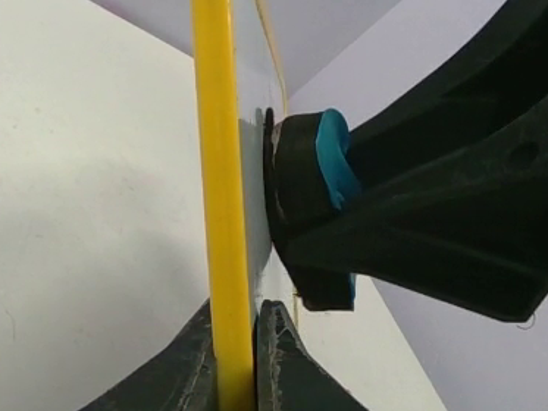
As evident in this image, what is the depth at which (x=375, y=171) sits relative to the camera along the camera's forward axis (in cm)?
21.3

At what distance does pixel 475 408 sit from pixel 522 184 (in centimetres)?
66.8

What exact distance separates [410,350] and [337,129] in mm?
627

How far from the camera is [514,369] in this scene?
74.7cm

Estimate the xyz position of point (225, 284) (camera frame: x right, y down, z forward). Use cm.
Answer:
(-0.8, 1.3, 10.2)

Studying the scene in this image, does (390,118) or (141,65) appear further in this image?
(141,65)

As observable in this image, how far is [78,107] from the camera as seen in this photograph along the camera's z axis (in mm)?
531

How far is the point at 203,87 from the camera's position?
102 millimetres

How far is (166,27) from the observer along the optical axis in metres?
0.777

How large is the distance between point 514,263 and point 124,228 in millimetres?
343

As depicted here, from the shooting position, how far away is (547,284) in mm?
185

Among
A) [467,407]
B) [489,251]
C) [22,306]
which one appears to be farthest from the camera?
[467,407]

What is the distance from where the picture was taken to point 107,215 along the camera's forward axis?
470 millimetres

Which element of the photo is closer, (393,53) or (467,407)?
(467,407)

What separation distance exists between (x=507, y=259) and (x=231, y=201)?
0.115 m

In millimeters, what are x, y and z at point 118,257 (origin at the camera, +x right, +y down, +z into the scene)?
(-110, 37, 447)

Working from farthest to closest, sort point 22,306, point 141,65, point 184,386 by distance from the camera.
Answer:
point 141,65, point 22,306, point 184,386

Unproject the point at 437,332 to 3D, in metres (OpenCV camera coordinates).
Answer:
(0.208, 0.163, 0.806)

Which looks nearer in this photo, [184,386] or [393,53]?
[184,386]

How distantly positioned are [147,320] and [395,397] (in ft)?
1.108

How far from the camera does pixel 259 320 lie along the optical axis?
0.125 metres

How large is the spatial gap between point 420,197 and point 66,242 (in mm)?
295

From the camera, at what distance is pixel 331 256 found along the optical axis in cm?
20.0
